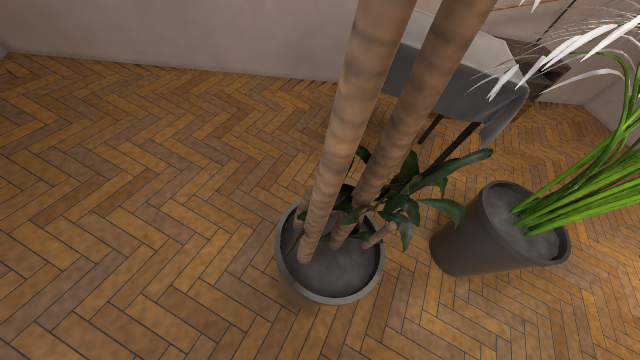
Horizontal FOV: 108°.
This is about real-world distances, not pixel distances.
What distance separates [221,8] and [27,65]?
121.1 centimetres

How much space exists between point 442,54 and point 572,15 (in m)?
2.746

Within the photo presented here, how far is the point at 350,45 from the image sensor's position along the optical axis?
171mm

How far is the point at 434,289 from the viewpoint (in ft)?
3.782

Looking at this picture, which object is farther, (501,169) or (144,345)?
(501,169)

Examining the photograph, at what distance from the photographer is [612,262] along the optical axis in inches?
58.80

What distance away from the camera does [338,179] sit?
0.951ft

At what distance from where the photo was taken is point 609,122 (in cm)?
257.9

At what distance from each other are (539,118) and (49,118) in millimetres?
3844

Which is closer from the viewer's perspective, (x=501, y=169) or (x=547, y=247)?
(x=547, y=247)

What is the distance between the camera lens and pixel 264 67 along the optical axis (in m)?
1.784

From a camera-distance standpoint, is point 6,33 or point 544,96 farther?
point 544,96

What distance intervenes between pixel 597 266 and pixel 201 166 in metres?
2.436

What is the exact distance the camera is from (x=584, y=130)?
244.1cm

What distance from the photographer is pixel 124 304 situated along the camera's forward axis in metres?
0.875

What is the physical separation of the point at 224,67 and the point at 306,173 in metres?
1.066

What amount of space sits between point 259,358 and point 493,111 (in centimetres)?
138.9

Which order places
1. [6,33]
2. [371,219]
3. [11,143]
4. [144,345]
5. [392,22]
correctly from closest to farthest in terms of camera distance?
[392,22], [371,219], [144,345], [11,143], [6,33]

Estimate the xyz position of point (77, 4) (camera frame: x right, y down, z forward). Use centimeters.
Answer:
(-135.1, -97.8, 130.9)

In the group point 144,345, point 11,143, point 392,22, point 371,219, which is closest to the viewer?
point 392,22

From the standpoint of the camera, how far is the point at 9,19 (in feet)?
4.315

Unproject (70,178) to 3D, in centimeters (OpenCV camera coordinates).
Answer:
(-115.8, -0.7, 109.1)

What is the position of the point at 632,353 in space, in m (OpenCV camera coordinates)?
(1.568, 0.870, 1.179)
